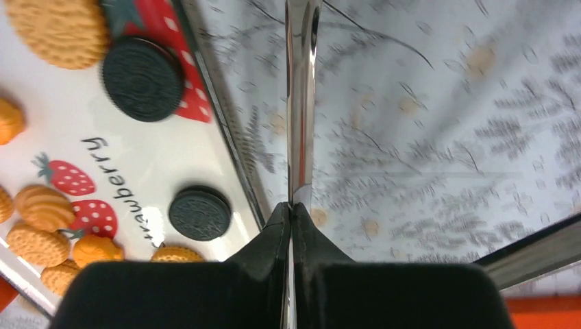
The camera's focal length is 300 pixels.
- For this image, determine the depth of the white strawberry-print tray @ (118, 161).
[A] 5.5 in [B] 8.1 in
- [B]
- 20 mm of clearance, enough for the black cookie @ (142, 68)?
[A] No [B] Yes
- [A]
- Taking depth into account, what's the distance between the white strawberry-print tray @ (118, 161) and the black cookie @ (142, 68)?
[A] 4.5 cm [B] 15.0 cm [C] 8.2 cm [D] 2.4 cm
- [C]
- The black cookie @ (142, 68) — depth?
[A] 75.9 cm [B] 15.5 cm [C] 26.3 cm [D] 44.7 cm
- [B]
